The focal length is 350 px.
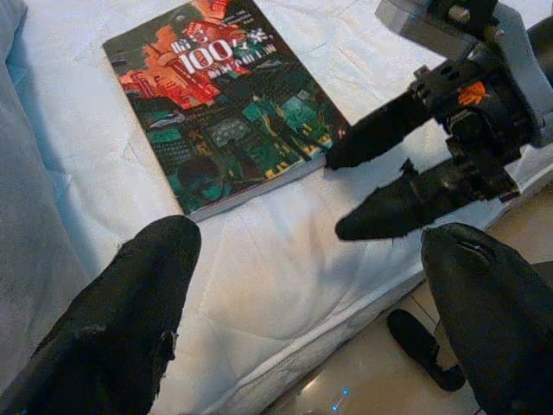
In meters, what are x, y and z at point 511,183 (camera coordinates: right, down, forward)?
(0.100, -0.011, 0.151)

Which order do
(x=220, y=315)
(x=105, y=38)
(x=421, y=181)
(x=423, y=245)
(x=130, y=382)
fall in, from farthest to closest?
1. (x=105, y=38)
2. (x=220, y=315)
3. (x=421, y=181)
4. (x=423, y=245)
5. (x=130, y=382)

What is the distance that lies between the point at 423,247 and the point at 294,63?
0.787 feet

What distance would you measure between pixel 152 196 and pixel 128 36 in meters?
0.171

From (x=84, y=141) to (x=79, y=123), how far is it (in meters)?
0.021

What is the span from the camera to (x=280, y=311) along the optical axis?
0.249 metres

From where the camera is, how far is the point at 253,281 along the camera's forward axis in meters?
0.244

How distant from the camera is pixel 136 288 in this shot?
0.219ft

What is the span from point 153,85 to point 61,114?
0.082 metres

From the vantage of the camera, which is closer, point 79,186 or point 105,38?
point 79,186

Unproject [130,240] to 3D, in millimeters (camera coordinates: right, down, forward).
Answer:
(-35, 8, 84)

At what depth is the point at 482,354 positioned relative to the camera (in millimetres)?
72

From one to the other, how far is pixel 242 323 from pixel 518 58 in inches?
8.22

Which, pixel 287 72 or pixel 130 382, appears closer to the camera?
pixel 130 382

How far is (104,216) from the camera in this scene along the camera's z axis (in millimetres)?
252

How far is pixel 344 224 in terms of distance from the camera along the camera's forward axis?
0.637ft

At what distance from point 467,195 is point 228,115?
0.187 meters

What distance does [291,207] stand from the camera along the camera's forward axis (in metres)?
0.261

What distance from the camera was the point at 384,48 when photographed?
0.323 metres

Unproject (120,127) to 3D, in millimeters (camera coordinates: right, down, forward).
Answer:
(-130, -67, 289)

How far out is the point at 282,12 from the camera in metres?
0.350

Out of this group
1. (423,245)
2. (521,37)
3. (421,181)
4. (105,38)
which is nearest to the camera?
(423,245)

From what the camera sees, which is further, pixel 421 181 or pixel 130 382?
pixel 421 181
